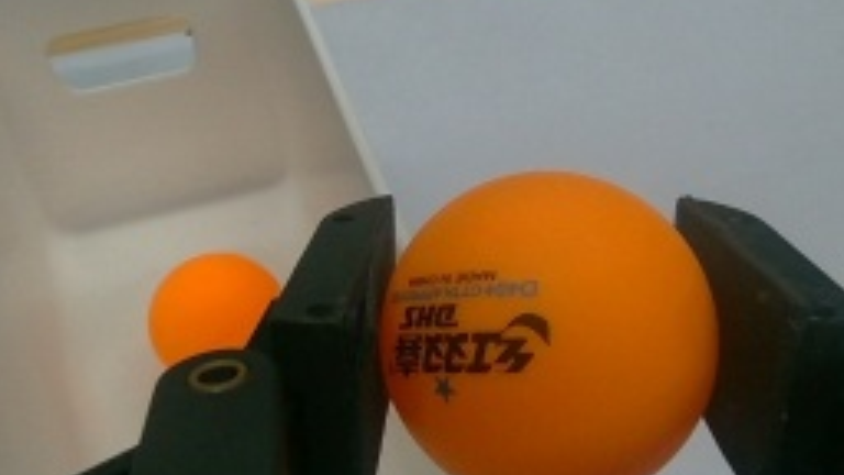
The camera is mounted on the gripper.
Query: What's the minimum gripper opening that fits around the orange ball at [552, 328]? (Unit: cm) Just the number.
Result: 4.0
Query: How far into the scene is the white plastic bin, counting from the camera? (Unit: cm) Just the number.
Result: 23.5
Query: At what distance from the camera does the orange ball at [552, 328] appear? (Unit: cm) Just the number.
Result: 7.9
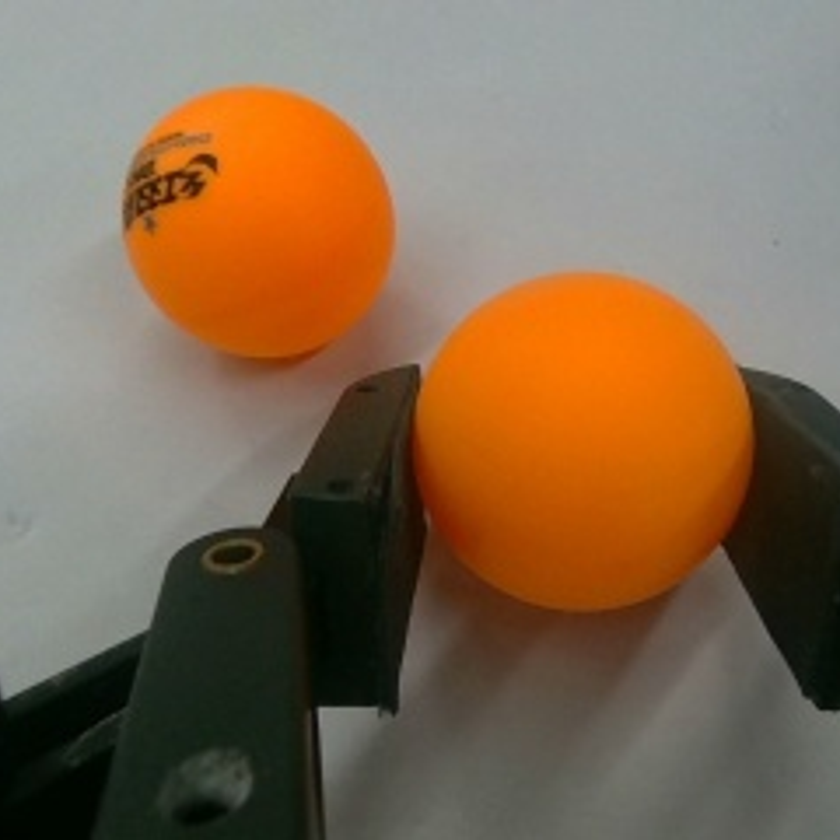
Query: What's the minimum gripper opening that fits around the ball at [582, 407]? (Unit: cm) Just the number.
Result: 3.5
Query: How far into the scene is the ball at [582, 407], counting from the camera? (Unit: cm) Just the number.
Result: 7.0
